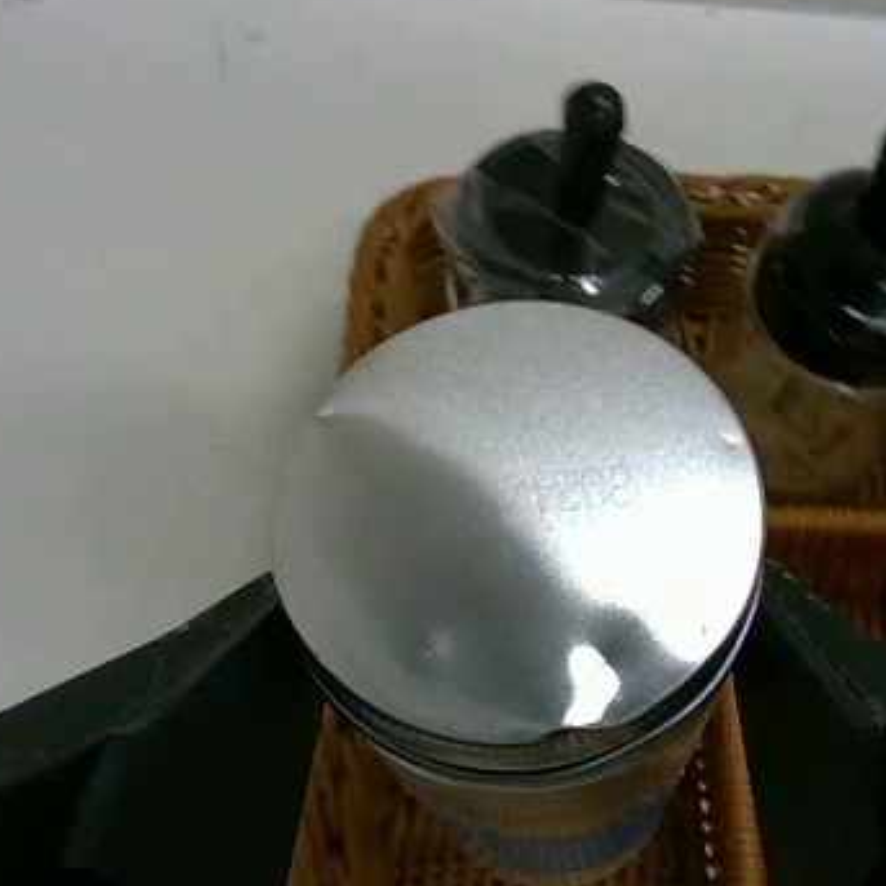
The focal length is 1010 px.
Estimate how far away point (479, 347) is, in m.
0.13
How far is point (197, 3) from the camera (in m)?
0.45
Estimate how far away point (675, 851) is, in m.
0.29
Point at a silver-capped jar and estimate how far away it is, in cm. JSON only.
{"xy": [520, 520], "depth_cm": 11.4}
